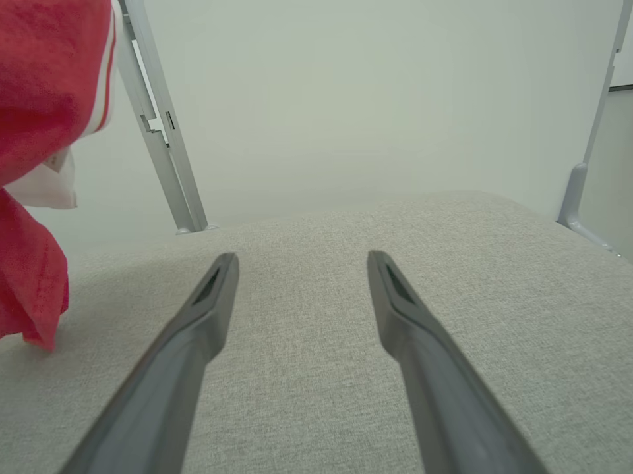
Q: Where along the depth axis is the surface at <523, 411>, counting from the camera, in cm? No need to be exact.
A: 20 cm.
Q: Where along the depth axis is the cushion at <300, 260>, counting from the camera, in cm? No need to be exact.
A: 35 cm.
Q: Where along the depth axis is the surface at <335, 45>, counting from the camera, in cm? No need to be exact.
A: 63 cm.
Q: Where along the depth axis is the surface at <308, 122>, counting from the camera, in cm? No need to be exact.
A: 69 cm.
Q: Where along the depth axis is the surface at <478, 193>, counting from the camera, in cm? No need to be exact.
A: 50 cm.
Q: Where along the depth axis is the surface at <596, 443>, counting from the camera, in cm? No need to be exact.
A: 18 cm.
Q: What distance separates the surface at <422, 368> from the camera, in cm? No need to be exact.
A: 7 cm.
